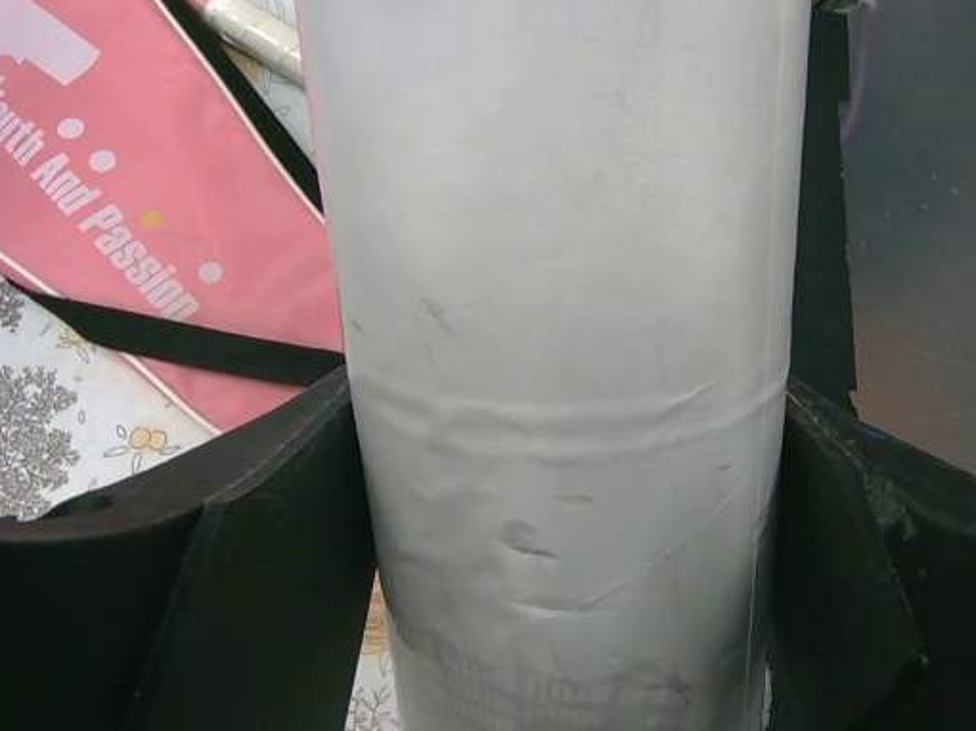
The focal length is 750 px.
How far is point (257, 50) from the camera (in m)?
0.394
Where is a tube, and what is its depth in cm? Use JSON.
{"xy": [552, 4], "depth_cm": 7.3}
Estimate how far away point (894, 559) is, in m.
0.080
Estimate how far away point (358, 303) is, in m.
0.093
